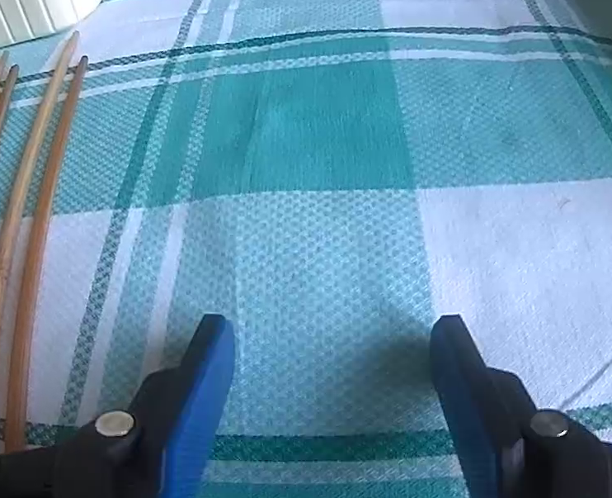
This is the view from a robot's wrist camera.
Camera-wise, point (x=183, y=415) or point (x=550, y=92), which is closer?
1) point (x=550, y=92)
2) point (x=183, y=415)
2
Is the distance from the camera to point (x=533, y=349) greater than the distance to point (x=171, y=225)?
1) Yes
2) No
2
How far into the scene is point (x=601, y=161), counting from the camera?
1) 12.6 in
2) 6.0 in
2
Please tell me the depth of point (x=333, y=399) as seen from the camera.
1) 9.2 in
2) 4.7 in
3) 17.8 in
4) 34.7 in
2
